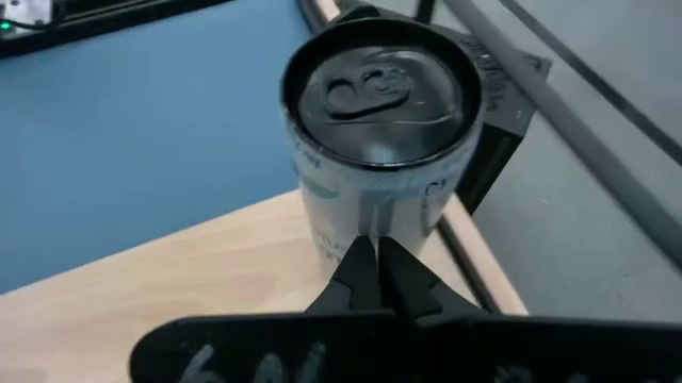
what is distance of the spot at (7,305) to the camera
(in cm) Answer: That's 22.0cm.
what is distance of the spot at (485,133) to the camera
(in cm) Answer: That's 66.9cm.
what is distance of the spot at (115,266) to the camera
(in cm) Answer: That's 23.2cm.
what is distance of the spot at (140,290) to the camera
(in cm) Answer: That's 22.3cm.
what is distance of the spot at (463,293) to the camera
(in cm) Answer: That's 21.4cm.
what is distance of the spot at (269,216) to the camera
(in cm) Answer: That's 24.8cm.
